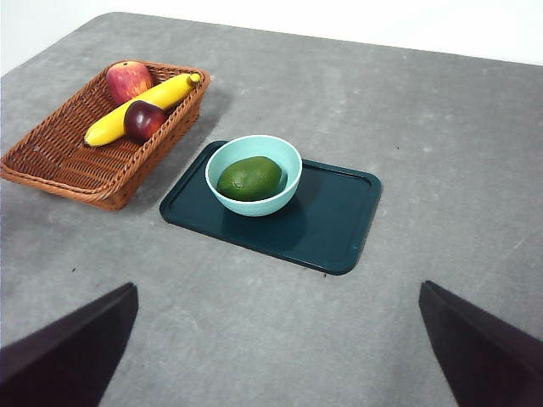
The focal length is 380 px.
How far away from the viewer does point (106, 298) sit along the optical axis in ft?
0.354

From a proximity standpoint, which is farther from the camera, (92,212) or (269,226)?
(92,212)

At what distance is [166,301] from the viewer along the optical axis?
0.427 meters

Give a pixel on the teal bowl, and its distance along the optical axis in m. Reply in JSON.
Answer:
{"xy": [228, 197], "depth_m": 0.469}

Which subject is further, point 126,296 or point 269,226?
point 269,226

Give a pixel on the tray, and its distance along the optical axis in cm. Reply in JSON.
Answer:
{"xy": [336, 227], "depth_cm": 47.2}

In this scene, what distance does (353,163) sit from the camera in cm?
55.0

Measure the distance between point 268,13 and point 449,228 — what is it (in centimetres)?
61.0

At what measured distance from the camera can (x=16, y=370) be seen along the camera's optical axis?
0.074 meters

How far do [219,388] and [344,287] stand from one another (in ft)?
0.538

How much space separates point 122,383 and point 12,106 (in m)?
0.598

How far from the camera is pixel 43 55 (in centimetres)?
84.1

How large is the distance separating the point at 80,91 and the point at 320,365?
0.532m

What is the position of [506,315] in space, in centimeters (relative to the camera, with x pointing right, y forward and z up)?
(23.1, 39.0, -11.4)

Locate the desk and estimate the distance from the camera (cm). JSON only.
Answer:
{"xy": [254, 339], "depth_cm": 39.2}

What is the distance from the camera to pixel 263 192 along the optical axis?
1.539ft

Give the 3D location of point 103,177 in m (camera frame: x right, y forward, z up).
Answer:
(-0.253, 0.555, 0.036)

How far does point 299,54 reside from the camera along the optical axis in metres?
0.763

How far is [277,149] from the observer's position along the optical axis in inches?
19.73

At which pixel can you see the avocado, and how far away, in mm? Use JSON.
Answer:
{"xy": [249, 177], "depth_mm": 467}
